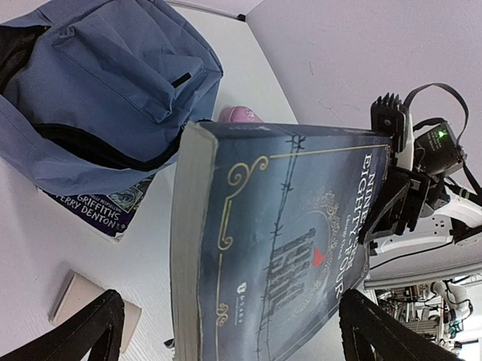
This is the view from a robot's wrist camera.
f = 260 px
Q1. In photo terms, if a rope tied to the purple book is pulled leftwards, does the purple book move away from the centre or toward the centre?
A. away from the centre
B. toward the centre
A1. A

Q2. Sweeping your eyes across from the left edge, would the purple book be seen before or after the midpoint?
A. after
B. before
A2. B

